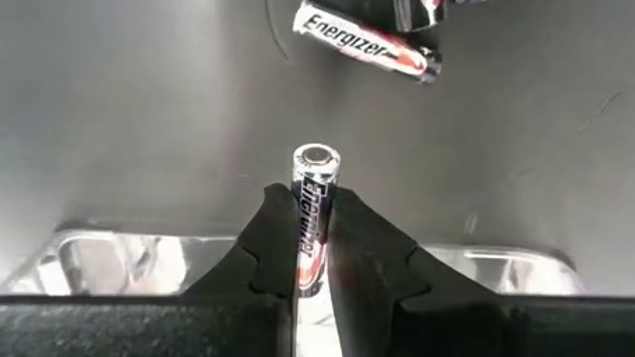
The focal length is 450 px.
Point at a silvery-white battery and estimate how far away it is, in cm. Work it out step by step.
Pixel: (367, 45)
Edge pixels: (295, 15), (439, 72)
Size in pixels = √((439 - 295)² + (72 - 15)²) = 155 px
Real size ≈ 4.5 cm
Depth = focal length × real size / size in pixels = 450 × 4.5 / 155 = 13.1 cm
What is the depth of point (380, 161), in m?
0.157
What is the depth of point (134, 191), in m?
0.187
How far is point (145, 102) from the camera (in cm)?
16.1
